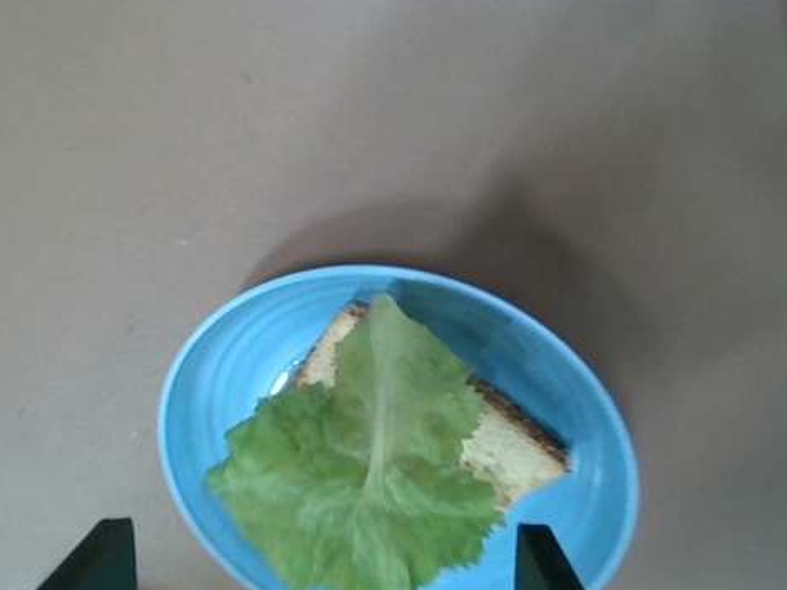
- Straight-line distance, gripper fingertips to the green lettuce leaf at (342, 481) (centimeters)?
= 9.9
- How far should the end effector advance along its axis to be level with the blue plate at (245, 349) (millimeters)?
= 113
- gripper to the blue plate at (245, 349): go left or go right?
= left
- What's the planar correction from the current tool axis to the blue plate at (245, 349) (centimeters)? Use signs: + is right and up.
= (-4.2, 2.7)
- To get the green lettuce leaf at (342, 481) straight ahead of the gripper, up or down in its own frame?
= down
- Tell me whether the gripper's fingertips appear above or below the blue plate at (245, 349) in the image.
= below
